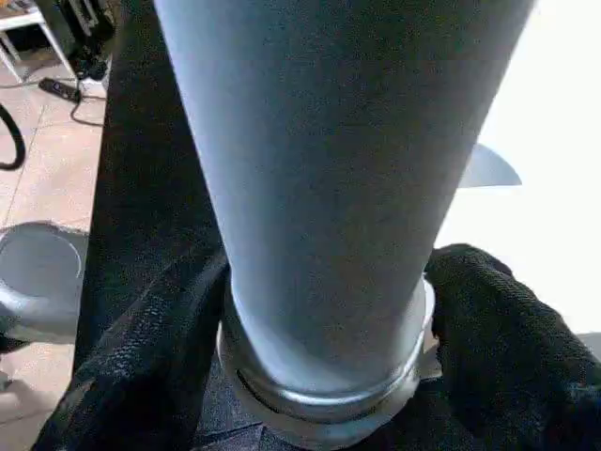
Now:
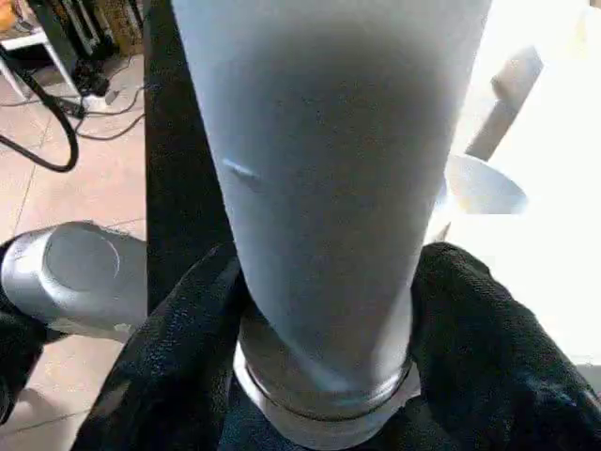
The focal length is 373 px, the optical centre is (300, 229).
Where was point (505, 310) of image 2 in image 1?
on the gripper
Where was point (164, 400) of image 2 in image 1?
on the gripper
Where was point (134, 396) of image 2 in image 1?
on the gripper
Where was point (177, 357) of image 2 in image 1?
on the gripper
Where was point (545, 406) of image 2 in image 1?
on the gripper
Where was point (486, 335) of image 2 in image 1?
on the gripper
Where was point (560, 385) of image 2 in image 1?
on the gripper
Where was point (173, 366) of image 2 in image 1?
on the gripper
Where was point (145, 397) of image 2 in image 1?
on the gripper
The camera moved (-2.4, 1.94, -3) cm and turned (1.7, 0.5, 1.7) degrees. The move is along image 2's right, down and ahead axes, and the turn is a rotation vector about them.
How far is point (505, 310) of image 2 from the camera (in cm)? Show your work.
In image 1: it moves with the camera, so can't triangulate
Estimated depth ~ 7.1 cm
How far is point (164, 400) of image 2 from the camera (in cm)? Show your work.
In image 1: it moves with the camera, so can't triangulate
Estimated depth ~ 5.9 cm
